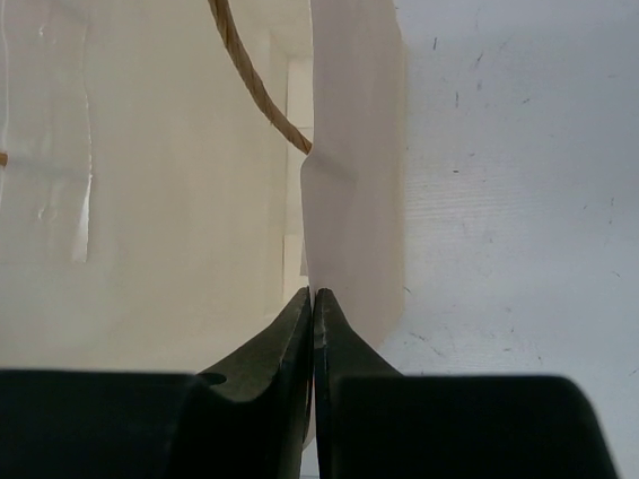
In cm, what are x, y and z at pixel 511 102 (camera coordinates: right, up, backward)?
(18.2, 13.0, -41.4)

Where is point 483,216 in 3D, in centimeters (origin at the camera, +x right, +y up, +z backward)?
(15.6, 2.2, -41.5)

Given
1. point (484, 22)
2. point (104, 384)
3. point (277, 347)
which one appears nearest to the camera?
point (104, 384)

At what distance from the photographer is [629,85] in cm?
39.4

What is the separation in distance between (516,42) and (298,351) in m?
0.431

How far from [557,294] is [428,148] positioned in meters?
0.182

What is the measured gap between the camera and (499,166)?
41.4 cm

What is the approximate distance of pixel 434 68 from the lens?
42.8 centimetres

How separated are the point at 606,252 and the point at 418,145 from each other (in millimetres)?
200

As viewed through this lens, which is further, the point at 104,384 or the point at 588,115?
the point at 588,115

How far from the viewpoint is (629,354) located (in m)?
0.385

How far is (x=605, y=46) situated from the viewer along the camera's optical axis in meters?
0.399

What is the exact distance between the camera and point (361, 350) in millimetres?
91

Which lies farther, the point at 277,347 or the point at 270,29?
the point at 270,29

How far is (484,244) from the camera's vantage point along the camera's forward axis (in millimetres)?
414

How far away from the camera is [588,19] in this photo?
403mm

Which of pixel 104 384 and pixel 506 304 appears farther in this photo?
pixel 506 304

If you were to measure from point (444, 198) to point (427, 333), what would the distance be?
0.432 ft

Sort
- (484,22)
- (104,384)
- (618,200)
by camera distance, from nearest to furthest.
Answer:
(104,384), (618,200), (484,22)

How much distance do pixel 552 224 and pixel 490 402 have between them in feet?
1.388

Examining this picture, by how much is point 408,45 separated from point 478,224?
188 mm

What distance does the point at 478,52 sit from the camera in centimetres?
42.1

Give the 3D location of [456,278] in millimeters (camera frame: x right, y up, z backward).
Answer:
(131, -37, -418)
